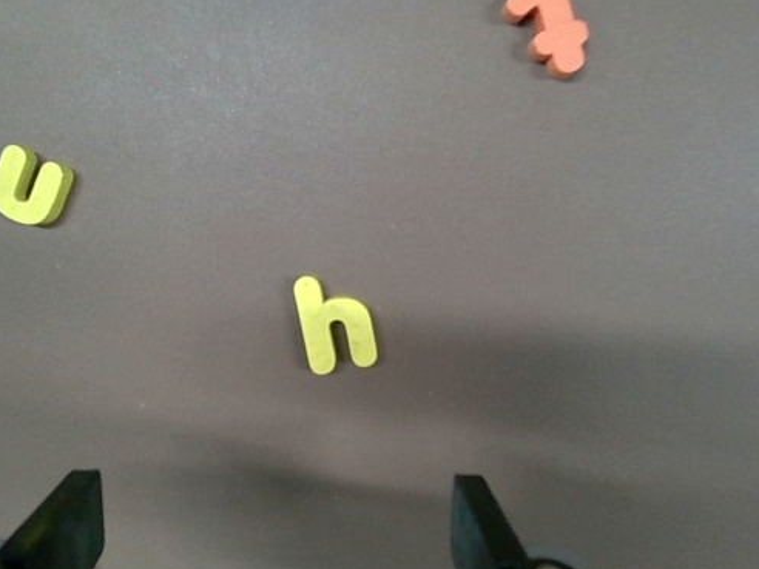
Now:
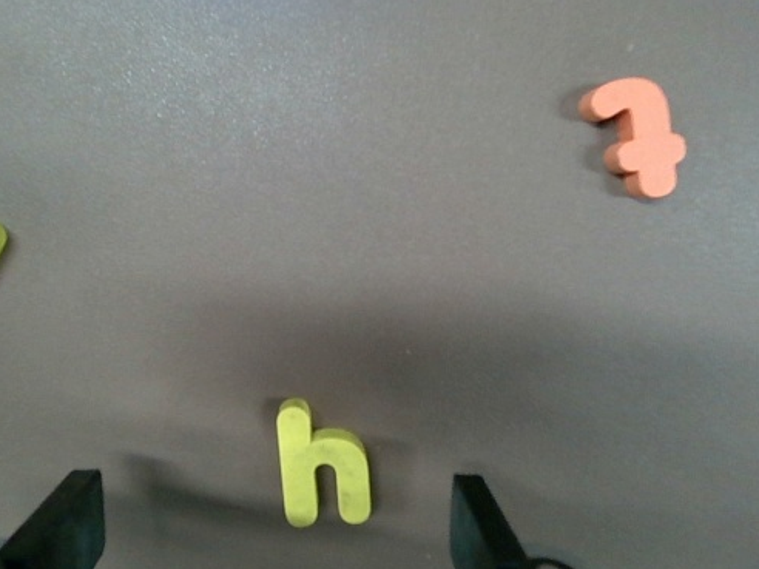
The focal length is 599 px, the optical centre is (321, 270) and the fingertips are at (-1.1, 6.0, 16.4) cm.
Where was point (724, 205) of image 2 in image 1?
[628, 73]
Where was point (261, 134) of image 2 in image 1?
[258, 70]
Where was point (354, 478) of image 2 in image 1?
[360, 329]
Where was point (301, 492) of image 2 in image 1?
[320, 346]
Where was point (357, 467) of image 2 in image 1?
[361, 319]
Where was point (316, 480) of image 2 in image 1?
[331, 335]
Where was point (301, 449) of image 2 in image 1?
[316, 310]
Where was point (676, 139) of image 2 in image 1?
[579, 24]
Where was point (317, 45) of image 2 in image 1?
out of view
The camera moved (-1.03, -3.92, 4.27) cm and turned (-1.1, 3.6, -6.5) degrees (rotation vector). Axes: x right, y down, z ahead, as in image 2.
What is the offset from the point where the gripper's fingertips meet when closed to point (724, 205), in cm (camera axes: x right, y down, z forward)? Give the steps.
Match in image 1: (628, 73)
Lens distortion: small
Corrected for the turn = (628, 73) rotated by (1.1, -3.6, 6.5) degrees = (604, 100)
Shift in x = 604 − 724 = -120 px
Pixels from centre = 604 − 321 = 283 px
Depth = (focal length × move right − pixels from centre × move ahead) ÷ shift = (599 × (-1.03) − 283 × 4.27) ÷ (-120) = (-616.97 − 1208.41) ÷ (-120) = -1825.38 ÷ (-120) = 15.2 cm
Right of the camera = (x − centre x) × depth ÷ focal length = (724 − 321) × 15.2 ÷ 599 = 10.2 cm
Down from the camera = (y − centre y) × depth ÷ focal length = (205 − 270) × 15.2 ÷ 599 = -1.6 cm
Offset = (right, down, depth) − fingertips = (10.2, -1.6, 15.2) − (-1.1, 6.0, 16.4) = (11.3, -7.6, -1.2) cm
Between the fingers? no
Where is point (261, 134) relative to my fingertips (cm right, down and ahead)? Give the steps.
Match in image 1: (258, 70)
Lens distortion: small
Corrected for the turn = (258, 70) rotated by (1.1, -3.6, 6.5) degrees = (243, 48)
Shift in y = 48 − 134 = -86 px
Pixels from centre = 48 − 270 = -222 px
Depth = (focal length × move down − pixels from centre × move ahead) ÷ shift = (599 × (-3.92) − (-222) × 4.27) ÷ (-86) = (-2348.08 − (-947.94)) ÷ (-86) = -1400.14 ÷ (-86) = 16.3 cm
Right of the camera = (x − centre x) × depth ÷ focal length = (261 − 321) × 16.3 ÷ 599 = -1.6 cm
Down from the camera = (y − centre y) × depth ÷ focal length = (134 − 270) × 16.3 ÷ 599 = -3.7 cm
Offset = (right, down, depth) − fingertips = (-1.6, -3.7, 16.3) − (-1.1, 6.0, 16.4) = (-0.5, -9.7, -0.1) cm
Between the fingers? no
